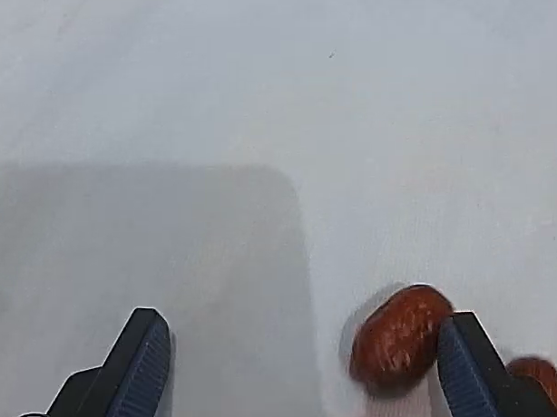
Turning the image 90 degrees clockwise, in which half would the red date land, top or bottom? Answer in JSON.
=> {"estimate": "bottom"}
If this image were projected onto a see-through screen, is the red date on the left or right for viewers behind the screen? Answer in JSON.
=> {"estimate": "left"}
